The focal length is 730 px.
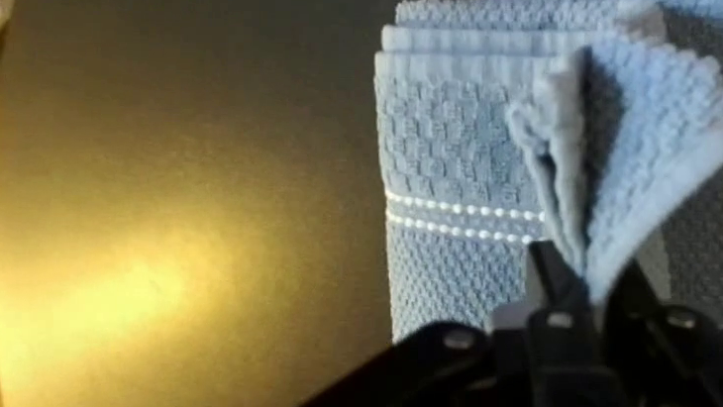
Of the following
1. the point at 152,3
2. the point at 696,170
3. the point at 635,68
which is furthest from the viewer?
the point at 152,3

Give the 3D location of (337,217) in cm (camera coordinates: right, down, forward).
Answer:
(-1.1, 0.7, 36.3)

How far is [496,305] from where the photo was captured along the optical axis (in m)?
0.271

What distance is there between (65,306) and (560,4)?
0.449 m

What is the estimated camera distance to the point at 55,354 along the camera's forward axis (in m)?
0.586

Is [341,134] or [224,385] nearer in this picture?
[341,134]

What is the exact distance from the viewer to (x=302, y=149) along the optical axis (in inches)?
14.56

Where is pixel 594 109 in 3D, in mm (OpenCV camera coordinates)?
(55, -22, 167)

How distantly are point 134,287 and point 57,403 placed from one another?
0.561ft

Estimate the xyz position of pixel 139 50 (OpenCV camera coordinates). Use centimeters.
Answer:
(-12.7, -8.8, 44.4)

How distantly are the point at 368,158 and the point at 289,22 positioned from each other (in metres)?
0.078

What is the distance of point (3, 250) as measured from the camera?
608 mm

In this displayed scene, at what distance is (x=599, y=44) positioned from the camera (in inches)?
6.80

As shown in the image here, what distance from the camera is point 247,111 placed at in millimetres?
391

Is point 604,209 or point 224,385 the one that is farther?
point 224,385

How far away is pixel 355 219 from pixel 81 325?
0.290m

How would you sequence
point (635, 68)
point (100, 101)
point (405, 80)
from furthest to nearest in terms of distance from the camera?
1. point (100, 101)
2. point (405, 80)
3. point (635, 68)

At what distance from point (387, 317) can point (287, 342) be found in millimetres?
77

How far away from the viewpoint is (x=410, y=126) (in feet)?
0.904

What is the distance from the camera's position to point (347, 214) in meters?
0.357

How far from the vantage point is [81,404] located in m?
0.576

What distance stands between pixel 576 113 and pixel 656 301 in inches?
2.09
